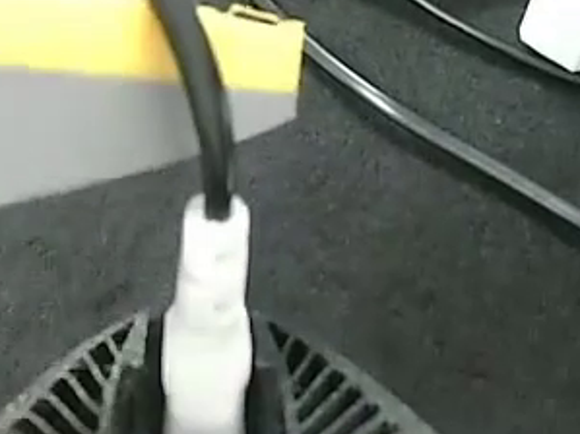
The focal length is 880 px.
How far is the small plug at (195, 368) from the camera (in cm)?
11.7
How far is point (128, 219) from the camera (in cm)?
24.5
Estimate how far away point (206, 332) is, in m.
0.12
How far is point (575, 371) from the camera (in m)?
0.21
